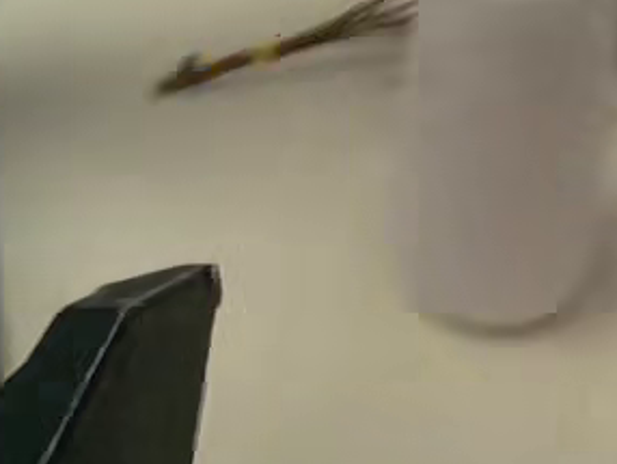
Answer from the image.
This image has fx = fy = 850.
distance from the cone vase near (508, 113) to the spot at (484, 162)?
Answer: 2.0 cm
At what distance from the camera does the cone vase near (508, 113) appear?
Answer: 24.0 cm
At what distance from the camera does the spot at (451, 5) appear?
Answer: 23.0 cm
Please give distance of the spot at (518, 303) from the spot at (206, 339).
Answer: 20.7 cm
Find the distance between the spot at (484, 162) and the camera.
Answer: 25.5 cm
